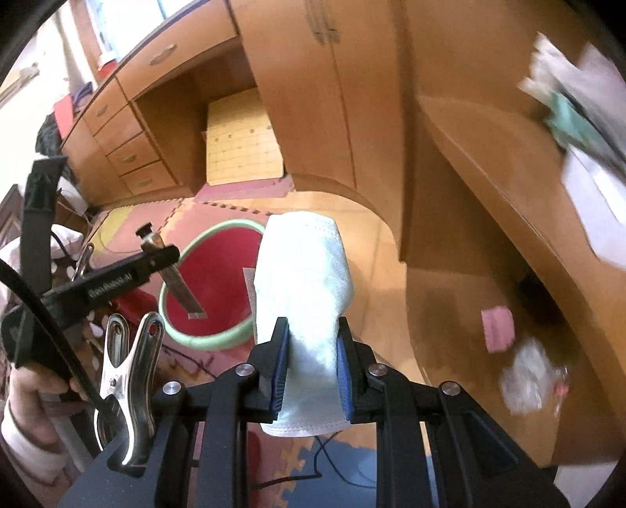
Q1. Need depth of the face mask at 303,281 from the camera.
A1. The face mask at 303,281 is at a depth of 120 millimetres.

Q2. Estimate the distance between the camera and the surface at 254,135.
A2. From where the picture was taken, the surface at 254,135 is about 934 millimetres away.

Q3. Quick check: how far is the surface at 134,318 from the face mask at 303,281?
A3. Measured in 3D, the distance from the surface at 134,318 to the face mask at 303,281 is 484 millimetres.

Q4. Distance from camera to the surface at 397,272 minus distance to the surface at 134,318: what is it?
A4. The additional distance from the camera to the surface at 397,272, beyond the surface at 134,318, is 193 millimetres.

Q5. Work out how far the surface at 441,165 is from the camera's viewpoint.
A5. In camera coordinates, the surface at 441,165 has a depth of 265 millimetres.

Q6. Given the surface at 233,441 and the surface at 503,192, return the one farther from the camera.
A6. As for the surface at 233,441 and the surface at 503,192, the farther away is the surface at 503,192.

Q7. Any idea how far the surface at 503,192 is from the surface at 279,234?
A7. The real-world distance between the surface at 503,192 and the surface at 279,234 is approximately 128 millimetres.

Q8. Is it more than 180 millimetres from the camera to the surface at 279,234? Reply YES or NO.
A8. NO.

